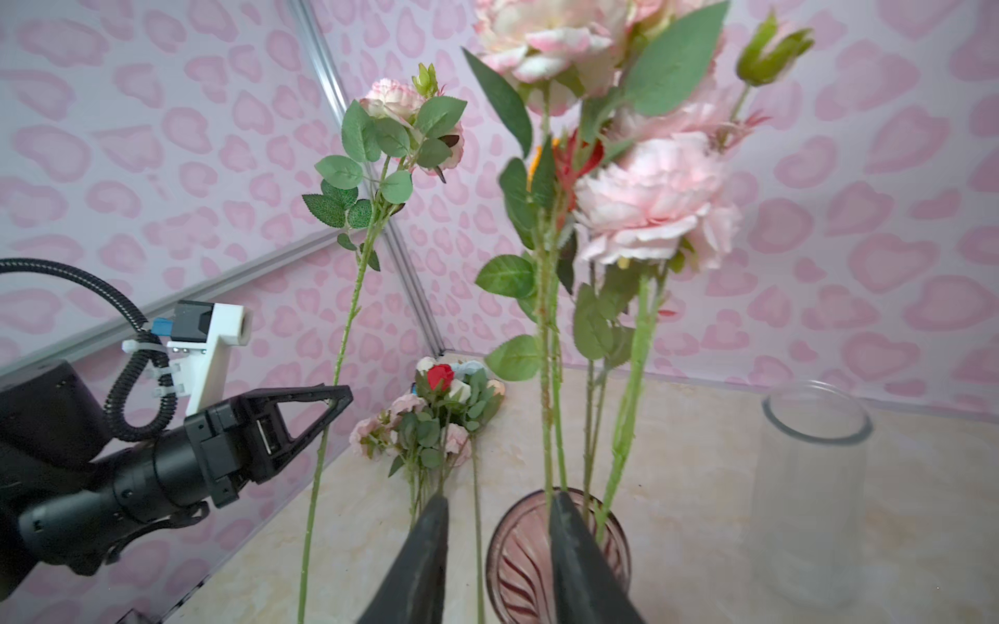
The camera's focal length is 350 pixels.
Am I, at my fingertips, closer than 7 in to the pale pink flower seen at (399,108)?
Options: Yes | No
No
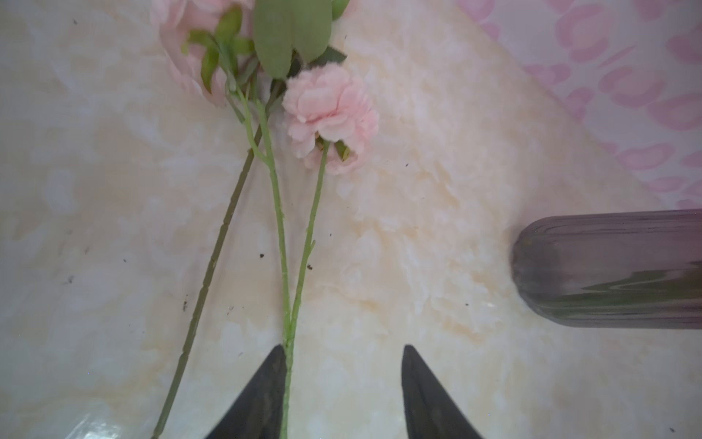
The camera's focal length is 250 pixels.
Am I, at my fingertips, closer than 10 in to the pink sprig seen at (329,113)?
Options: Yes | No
Yes
